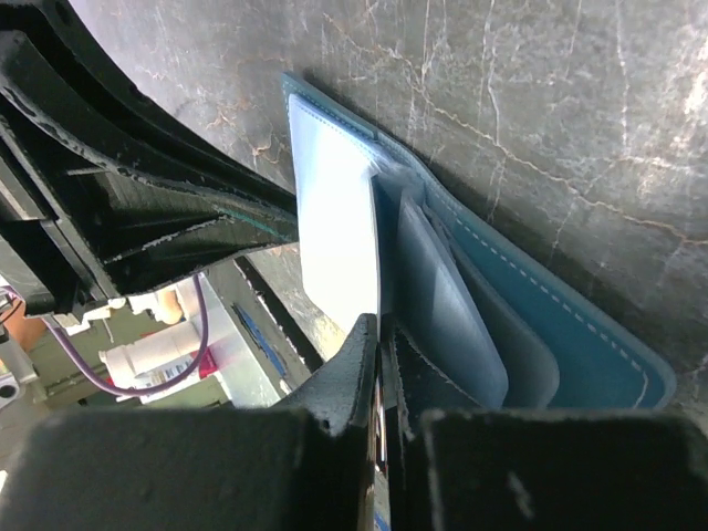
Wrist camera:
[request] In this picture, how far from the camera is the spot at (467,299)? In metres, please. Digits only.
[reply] 0.125
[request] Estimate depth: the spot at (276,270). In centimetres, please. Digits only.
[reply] 30.9
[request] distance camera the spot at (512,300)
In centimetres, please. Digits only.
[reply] 11.8
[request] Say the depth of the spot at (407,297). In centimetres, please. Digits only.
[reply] 14.7
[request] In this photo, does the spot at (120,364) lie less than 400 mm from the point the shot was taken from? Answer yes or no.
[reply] No
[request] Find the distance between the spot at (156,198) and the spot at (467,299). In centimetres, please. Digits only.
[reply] 12.7
